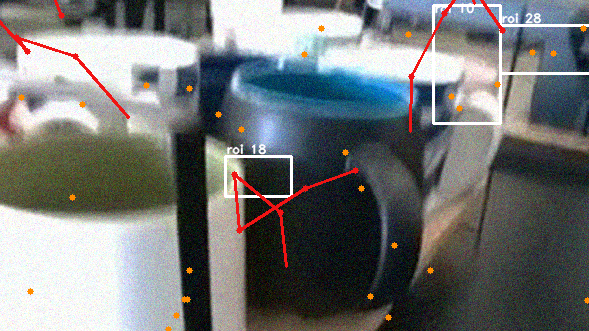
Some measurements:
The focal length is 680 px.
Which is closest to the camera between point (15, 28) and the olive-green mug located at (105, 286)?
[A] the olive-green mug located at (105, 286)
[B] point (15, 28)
[A]

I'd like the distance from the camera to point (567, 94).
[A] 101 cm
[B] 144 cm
[A]

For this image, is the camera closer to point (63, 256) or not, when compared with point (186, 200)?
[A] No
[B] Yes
[A]

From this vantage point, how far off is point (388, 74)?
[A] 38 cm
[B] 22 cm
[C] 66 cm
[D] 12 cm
[A]

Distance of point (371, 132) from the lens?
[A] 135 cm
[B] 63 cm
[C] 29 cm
[C]

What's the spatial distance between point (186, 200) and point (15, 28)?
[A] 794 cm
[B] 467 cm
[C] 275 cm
[B]

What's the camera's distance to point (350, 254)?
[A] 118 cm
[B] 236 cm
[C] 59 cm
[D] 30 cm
[D]

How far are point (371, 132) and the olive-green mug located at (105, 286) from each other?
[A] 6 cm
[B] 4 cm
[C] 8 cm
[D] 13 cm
[D]

